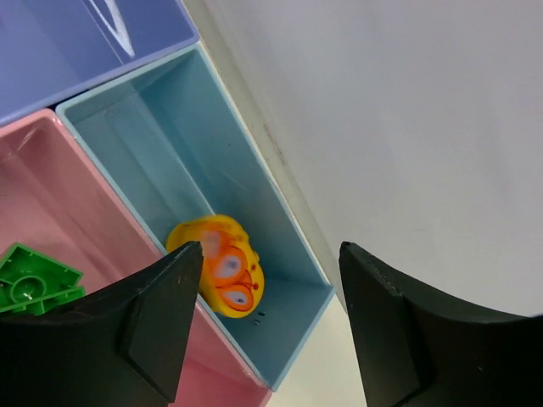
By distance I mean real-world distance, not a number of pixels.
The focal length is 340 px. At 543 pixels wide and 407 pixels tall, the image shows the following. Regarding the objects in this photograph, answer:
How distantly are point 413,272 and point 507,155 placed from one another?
147 mm

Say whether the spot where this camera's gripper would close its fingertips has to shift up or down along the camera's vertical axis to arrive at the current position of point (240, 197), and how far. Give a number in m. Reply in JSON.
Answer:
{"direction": "up", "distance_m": 0.024}

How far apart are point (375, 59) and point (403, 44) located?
2.0 centimetres

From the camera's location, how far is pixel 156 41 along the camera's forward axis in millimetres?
174

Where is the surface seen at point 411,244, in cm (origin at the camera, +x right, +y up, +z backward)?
(12.9, -3.9, -30.2)

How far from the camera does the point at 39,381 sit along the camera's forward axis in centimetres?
5.3

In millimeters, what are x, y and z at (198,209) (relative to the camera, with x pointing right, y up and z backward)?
(-48, -5, -229)

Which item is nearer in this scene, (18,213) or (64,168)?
(64,168)

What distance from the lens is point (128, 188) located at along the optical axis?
199mm

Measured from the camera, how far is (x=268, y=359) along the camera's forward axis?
0.19 m

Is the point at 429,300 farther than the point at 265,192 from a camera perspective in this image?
No

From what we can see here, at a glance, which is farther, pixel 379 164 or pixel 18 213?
pixel 379 164

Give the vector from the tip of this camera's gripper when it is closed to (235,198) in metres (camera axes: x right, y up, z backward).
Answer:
(-0.021, 0.023, -0.063)

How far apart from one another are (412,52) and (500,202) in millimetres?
121

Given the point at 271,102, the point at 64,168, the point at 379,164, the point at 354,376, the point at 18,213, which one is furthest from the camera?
the point at 354,376

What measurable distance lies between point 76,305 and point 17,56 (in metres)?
0.15

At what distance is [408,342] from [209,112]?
0.15 meters

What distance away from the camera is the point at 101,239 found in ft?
0.55

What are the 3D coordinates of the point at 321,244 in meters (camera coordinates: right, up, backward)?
(0.055, -0.044, -0.346)

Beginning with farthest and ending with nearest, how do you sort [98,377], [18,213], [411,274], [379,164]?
[411,274], [379,164], [18,213], [98,377]

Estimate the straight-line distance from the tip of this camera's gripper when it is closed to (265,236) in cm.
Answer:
7.0

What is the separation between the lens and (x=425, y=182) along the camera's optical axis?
0.845 feet

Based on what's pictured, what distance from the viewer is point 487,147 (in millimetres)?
216

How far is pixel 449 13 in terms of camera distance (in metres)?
0.19

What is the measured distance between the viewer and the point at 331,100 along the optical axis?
263mm

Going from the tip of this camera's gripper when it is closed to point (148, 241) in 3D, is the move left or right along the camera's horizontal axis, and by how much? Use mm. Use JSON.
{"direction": "left", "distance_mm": 49}

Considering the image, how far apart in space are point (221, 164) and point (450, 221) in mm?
189
